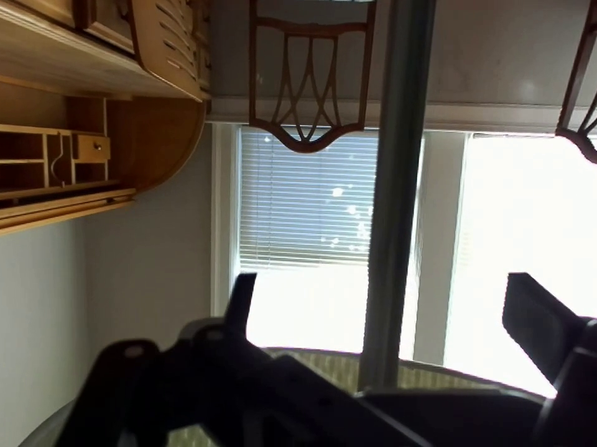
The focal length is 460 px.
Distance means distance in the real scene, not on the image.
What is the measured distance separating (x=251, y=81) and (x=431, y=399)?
1491 millimetres

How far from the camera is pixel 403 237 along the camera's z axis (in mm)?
176

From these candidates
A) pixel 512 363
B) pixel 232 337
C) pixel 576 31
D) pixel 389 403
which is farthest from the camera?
pixel 512 363

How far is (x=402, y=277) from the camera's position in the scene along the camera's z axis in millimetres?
178

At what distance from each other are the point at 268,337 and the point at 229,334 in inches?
68.72

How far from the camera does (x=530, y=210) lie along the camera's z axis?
5.103ft

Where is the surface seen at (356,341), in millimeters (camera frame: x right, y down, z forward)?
(222, 450, 1737)

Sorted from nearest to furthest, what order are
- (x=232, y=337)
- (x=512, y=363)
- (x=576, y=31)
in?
(x=232, y=337), (x=576, y=31), (x=512, y=363)

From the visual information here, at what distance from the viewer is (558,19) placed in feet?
4.646

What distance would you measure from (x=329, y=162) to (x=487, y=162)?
21.10 inches

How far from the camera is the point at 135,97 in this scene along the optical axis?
5.244 feet

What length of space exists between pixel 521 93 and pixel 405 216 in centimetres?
152.5

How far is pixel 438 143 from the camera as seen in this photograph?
1.529 meters

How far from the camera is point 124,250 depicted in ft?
5.965

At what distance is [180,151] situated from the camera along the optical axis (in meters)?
1.664

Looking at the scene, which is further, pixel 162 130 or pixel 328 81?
pixel 162 130

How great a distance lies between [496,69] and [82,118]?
1392mm

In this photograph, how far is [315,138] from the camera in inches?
60.88

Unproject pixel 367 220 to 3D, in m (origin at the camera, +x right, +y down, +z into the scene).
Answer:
(0.250, -0.012, 1.647)

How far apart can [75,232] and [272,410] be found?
74.13 inches

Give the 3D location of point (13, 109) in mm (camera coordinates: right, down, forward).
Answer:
(-809, -324, 1295)

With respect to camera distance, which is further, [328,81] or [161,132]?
[161,132]

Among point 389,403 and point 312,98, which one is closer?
point 389,403
